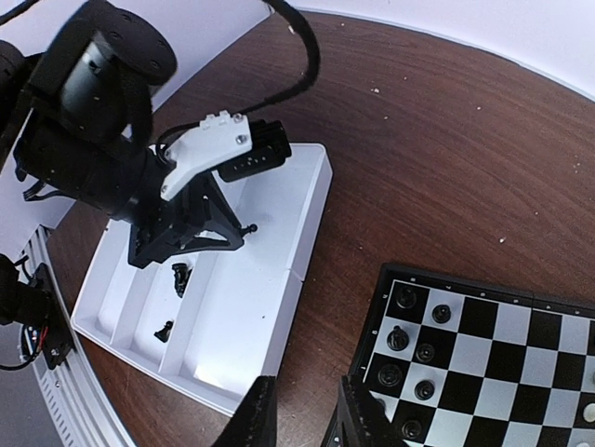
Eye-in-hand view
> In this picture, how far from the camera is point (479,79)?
The camera is 0.359 m from point (479,79).
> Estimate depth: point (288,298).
The depth is 0.269 m.
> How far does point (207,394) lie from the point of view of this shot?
About 0.248 m from the camera.
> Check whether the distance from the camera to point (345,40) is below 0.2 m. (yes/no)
no
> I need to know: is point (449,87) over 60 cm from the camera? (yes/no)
no
